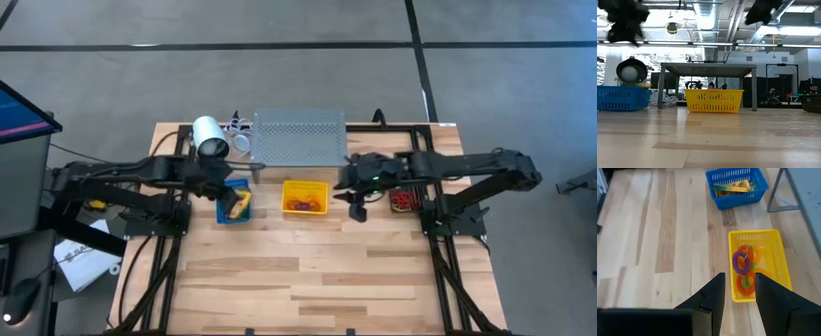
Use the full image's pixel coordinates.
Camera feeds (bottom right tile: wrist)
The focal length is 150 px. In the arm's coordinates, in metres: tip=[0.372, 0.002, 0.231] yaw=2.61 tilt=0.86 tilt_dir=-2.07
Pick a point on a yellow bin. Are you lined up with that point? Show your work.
Yellow bin: pixel (781, 261)
Going straight down, the gripper lands at: (735, 316)
Gap right in the image ≈ 0.098 m
Gap up in the image ≈ 0.100 m
Image right, in the arm's axes = (cos(yaw), sin(yaw)) = (cos(2.61), sin(2.61)) = (-0.862, 0.507)
Image up, in the arm's axes = (-sin(yaw), cos(yaw)) = (-0.507, -0.862)
Move = gap right · image right + gap up · image up = 0.098 · (-0.862, 0.507) + 0.100 · (-0.507, -0.862) = (-0.135, -0.037) m
Target = tip + move = (0.372, 0.002) + (-0.135, -0.037) = (0.237, -0.035) m
Distance to move = √((-0.135)² + (-0.037)²) = 0.140 m
Lined up (within 0.02 m)? 0.140 ≥ 0.02, so no
